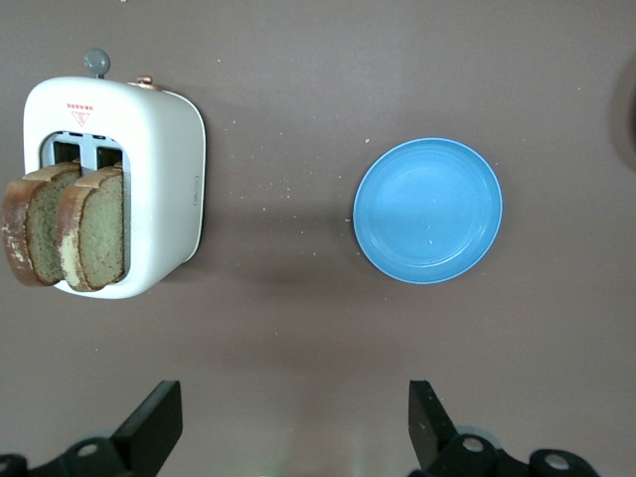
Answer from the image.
Relative to the gripper, which way, right or left in the camera view, is the toaster's sideways misalignment?
left
Sorting the image centre and the toaster by x descending, which comes first, the object or the centre?
the centre
Which half of the photo should I crop off to keep the plate at column 429, row 203, left or right?
left
Facing the same way as the lens, would the plate at column 429, row 203 be off to your right or left?
right
